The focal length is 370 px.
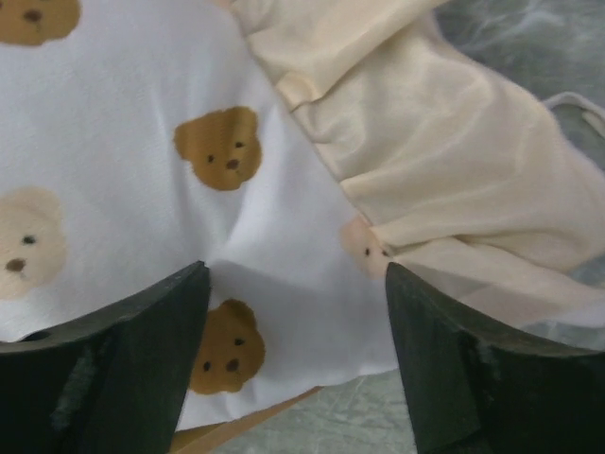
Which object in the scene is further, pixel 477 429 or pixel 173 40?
pixel 173 40

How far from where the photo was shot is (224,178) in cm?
15.2

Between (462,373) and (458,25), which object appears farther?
(458,25)

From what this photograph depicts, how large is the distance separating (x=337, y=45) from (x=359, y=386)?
0.246m

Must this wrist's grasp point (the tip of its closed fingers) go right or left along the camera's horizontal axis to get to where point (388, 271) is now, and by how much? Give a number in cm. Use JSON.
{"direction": "right", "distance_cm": 3.5}

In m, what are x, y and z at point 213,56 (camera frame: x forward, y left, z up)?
(0.154, 0.040, 0.070)

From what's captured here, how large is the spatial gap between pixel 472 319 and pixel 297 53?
0.127m

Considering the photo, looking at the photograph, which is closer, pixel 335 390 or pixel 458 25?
pixel 458 25

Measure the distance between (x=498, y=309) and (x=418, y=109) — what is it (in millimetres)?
88

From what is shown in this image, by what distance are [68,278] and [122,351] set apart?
6.3cm

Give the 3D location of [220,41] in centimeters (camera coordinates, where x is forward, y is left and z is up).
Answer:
(15.6, 3.8, 7.8)

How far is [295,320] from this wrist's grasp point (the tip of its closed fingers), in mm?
20

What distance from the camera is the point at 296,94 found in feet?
0.536

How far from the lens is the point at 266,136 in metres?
0.159

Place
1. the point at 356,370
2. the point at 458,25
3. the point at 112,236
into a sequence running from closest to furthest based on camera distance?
1. the point at 112,236
2. the point at 356,370
3. the point at 458,25

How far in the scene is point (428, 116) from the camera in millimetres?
158

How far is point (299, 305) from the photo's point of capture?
150 mm

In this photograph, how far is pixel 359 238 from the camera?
0.159 metres

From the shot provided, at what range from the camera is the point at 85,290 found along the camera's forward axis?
5.06 inches

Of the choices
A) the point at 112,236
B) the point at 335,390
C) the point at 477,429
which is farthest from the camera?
the point at 335,390

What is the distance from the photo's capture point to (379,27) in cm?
15.0

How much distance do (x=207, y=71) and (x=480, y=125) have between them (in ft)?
0.373

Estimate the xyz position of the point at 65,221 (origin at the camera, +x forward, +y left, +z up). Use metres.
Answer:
(0.131, 0.087, 0.001)

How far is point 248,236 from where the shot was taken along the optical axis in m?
0.149

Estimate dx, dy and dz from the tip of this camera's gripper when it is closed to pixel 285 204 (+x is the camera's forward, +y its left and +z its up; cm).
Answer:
(0.3, 0.5, 2.7)

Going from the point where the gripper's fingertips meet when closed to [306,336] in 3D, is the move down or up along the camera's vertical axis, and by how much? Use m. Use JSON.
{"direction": "down", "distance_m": 0.027}

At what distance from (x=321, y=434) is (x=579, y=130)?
0.293m
